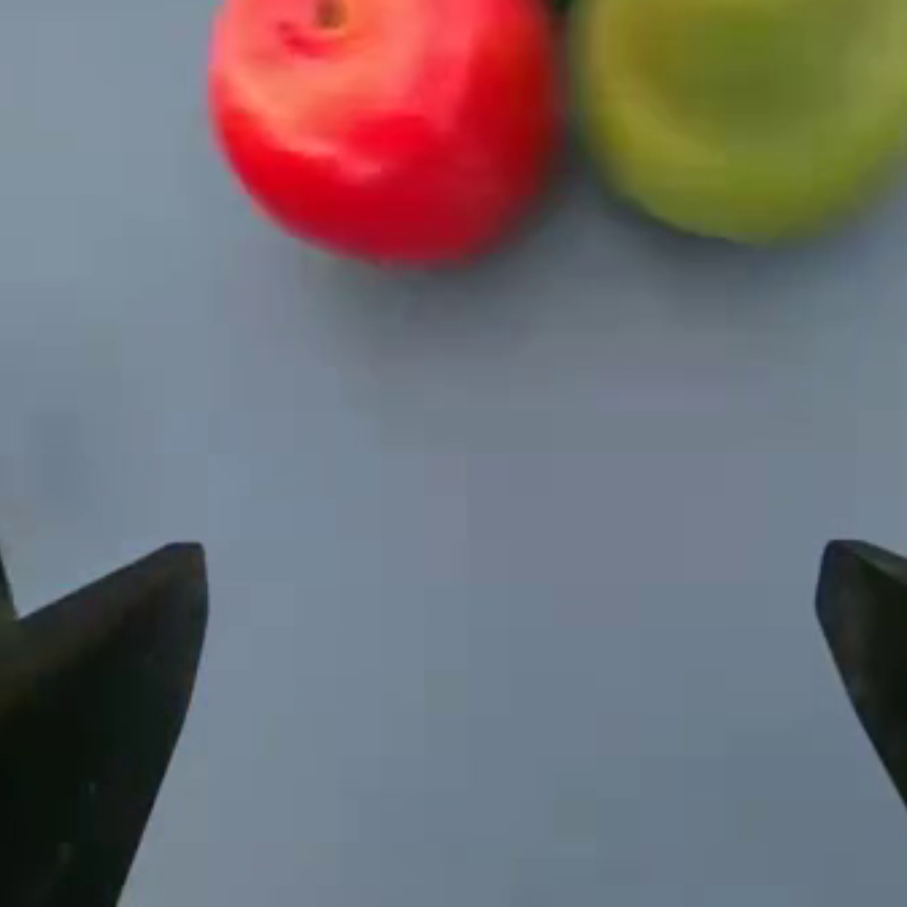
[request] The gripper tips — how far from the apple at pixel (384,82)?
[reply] I estimate 11.3cm.
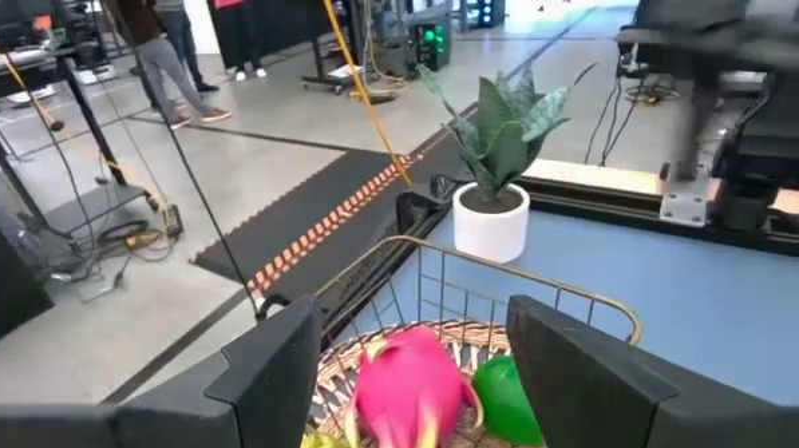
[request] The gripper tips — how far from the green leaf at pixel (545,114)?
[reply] I estimate 43.5cm.
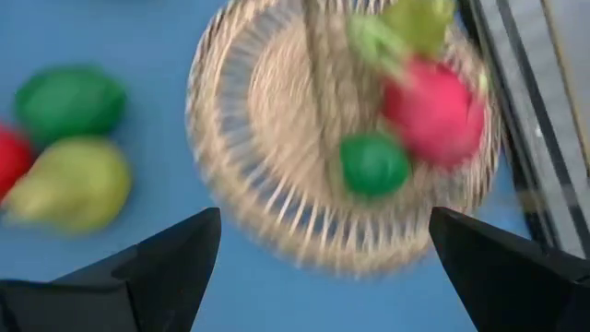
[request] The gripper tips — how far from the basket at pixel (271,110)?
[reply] I estimate 23.4cm.
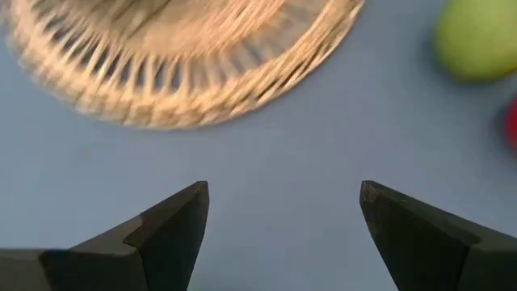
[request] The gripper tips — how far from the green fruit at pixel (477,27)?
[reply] I estimate 17.9cm.
